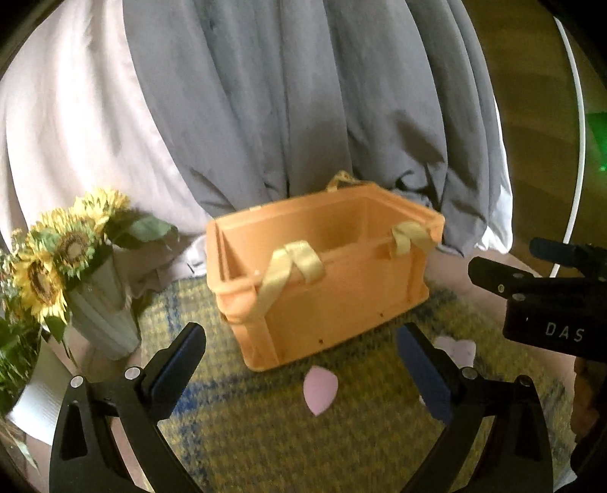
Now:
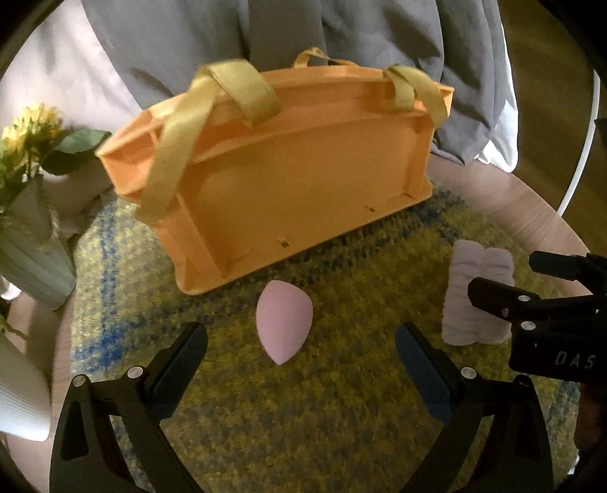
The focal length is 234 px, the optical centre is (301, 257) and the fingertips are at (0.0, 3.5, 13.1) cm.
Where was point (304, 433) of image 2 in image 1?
[328, 455]
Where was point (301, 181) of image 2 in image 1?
[334, 305]
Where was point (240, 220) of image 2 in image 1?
[294, 328]
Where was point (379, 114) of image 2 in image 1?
[386, 260]
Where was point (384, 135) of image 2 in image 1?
[390, 267]
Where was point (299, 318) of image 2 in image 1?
[329, 388]
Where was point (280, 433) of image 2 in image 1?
[314, 455]
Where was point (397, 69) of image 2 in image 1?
[398, 227]
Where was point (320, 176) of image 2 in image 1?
[347, 301]
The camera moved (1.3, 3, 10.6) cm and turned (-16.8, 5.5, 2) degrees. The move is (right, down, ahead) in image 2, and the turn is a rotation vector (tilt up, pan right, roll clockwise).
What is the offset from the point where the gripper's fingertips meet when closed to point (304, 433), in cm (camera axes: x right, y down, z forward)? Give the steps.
Match in image 1: (328, 455)
Lens distortion: too large to triangulate
Depth by eye ≈ 11.3 cm
Right of the camera ≈ 0.2 cm
Down from the camera ≈ 10.7 cm
Offset = (right, down, depth) − fingertips = (0.2, 10.7, 11.3) − (0.0, 3.5, 13.1) = (0.2, 7.2, -1.8) cm
Between the fingers? no
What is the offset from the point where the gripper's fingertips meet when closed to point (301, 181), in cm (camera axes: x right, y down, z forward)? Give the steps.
Match in image 1: (334, 305)
Lens distortion: small
Corrected for the turn = (334, 305) rotated by (16.8, -5.5, -2) degrees = (311, 235)
Parallax in y = 235 − 181 = 54 px
Pixels from centre = 235 − 257 = -22 px
Depth = (focal length × move down − pixels from centre × move ahead) / parallax = (234 × 3 − (-22) × 10.6) / 54 = (702 − (-233.2)) / 54 = 935.2 / 54 = 17.3 cm
Right of the camera ≈ 0.0 cm
Down from the camera ≈ -5.8 cm
Offset = (right, down, depth) − fingertips = (0.0, -5.8, 17.3) − (0.0, 3.5, 13.1) = (0.0, -9.3, 4.2) cm
Between the fingers? no
